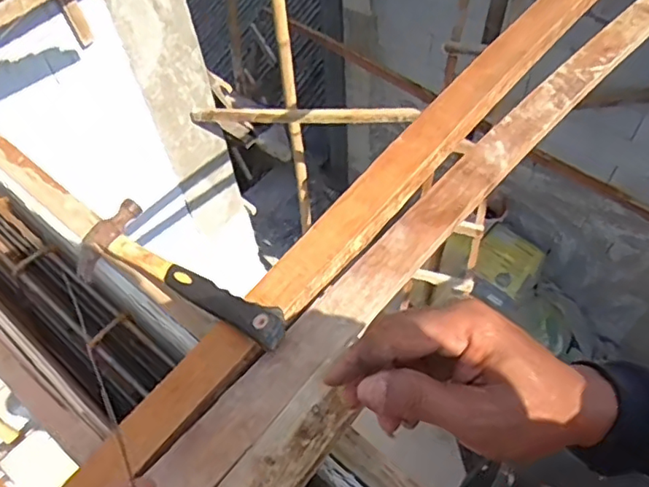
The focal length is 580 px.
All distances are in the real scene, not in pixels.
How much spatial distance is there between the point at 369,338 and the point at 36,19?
1.949 meters

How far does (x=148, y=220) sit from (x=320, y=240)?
2216mm

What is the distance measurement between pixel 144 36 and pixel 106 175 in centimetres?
59.2

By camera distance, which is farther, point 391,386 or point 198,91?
point 198,91

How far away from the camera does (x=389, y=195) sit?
72.1 centimetres

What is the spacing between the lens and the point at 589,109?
259.0 cm

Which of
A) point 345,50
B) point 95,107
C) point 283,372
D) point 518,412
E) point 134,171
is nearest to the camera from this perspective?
point 518,412

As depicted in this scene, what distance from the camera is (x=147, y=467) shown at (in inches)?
22.87

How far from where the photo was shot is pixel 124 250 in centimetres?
73.1

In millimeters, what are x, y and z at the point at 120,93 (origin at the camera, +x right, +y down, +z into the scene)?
(-803, -590, 2284)

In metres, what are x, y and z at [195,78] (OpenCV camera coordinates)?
(-0.553, -0.709, 2.490)

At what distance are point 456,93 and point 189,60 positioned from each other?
187.4 centimetres

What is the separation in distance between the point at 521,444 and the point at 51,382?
0.575 metres

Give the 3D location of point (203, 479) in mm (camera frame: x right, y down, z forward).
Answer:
(-117, 228, 561)

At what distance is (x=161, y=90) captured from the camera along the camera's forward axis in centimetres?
241.3

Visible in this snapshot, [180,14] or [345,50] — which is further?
[345,50]

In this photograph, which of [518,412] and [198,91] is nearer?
[518,412]

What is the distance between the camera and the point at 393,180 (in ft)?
2.369

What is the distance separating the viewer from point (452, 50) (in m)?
2.241

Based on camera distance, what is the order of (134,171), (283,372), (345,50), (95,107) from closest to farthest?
(283,372), (95,107), (134,171), (345,50)

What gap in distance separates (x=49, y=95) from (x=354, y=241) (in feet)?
5.880

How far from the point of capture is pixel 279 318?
0.618 metres

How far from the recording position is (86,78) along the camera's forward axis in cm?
214.2
